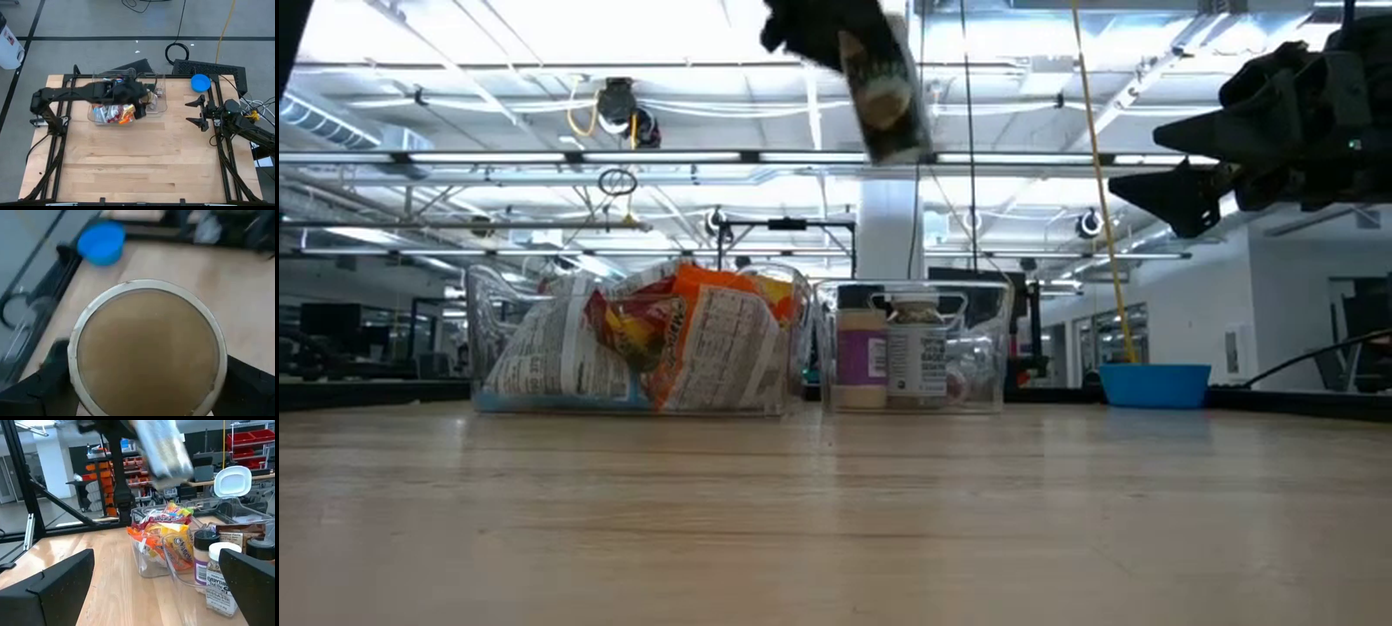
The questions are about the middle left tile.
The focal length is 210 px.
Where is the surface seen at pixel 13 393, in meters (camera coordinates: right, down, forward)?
(-0.036, 0.024, 0.057)

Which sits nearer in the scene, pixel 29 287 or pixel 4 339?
pixel 4 339

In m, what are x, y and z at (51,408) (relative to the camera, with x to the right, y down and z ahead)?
(-0.027, 0.030, 0.063)

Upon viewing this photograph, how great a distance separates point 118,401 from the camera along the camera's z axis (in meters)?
0.07

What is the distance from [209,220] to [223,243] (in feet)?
0.23

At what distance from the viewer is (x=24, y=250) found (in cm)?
194.4

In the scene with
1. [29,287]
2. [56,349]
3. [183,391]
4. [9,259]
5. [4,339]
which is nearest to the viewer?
[183,391]

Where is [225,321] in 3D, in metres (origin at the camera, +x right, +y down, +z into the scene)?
(0.171, 0.017, 0.425)

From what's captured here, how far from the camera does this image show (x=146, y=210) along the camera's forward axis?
626 millimetres

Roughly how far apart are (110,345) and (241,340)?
384 millimetres

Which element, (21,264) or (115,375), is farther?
(21,264)

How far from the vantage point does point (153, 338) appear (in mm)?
80

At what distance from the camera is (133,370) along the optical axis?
0.08m

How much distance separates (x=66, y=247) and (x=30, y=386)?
1.757 feet

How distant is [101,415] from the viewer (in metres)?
0.07

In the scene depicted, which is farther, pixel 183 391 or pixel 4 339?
pixel 4 339

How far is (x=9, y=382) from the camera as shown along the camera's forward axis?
387 mm

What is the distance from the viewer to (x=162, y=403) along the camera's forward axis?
74 millimetres

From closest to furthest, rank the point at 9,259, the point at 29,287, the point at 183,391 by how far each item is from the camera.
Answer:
the point at 183,391
the point at 29,287
the point at 9,259

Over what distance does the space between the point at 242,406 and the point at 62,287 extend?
494 mm

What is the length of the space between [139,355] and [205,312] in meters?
0.03

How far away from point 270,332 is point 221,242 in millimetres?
236

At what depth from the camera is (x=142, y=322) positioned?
0.267 ft
